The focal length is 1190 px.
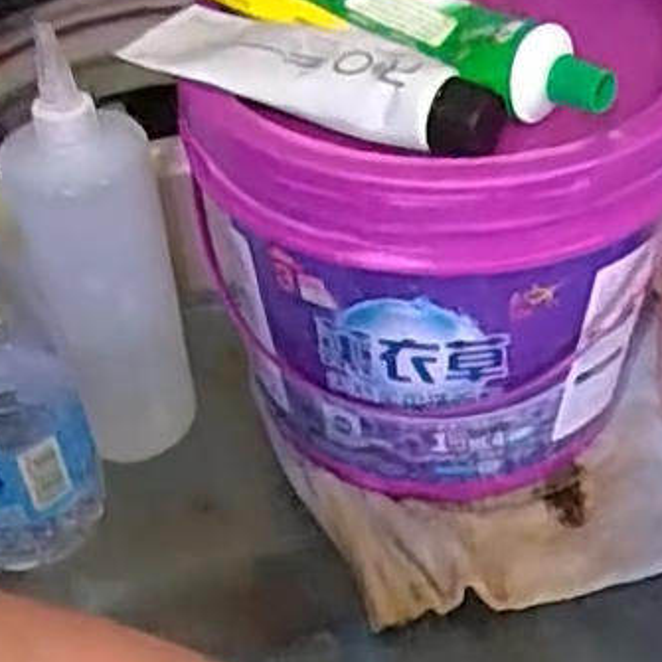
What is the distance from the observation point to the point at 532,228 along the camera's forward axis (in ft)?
1.422

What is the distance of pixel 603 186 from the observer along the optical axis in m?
0.434

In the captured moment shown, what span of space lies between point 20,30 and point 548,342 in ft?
2.803

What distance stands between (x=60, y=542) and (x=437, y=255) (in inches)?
9.89

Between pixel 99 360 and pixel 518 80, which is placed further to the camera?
pixel 99 360

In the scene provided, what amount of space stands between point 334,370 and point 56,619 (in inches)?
6.83

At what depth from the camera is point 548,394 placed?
52.2cm

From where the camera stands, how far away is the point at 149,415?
565 mm

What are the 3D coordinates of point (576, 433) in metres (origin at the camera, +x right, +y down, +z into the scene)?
(0.119, 0.050, 0.576)

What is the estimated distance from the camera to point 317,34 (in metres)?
0.471

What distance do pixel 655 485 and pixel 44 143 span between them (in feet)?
1.063

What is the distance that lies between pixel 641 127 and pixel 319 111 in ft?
0.396

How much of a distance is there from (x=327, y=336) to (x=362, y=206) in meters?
0.088

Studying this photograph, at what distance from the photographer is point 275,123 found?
46.0cm

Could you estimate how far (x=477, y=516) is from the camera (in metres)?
0.559

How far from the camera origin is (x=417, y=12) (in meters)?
0.496

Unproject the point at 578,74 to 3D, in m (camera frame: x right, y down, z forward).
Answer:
(0.091, -0.094, 0.433)

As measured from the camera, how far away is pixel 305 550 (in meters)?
0.571

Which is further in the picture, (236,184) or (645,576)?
(645,576)

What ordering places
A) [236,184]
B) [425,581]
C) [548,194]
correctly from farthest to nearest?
[425,581] > [236,184] > [548,194]

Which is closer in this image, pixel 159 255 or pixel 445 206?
pixel 445 206

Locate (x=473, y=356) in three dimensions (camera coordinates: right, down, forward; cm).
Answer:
(5.9, 1.1, 49.2)

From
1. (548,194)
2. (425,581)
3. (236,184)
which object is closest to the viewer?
(548,194)
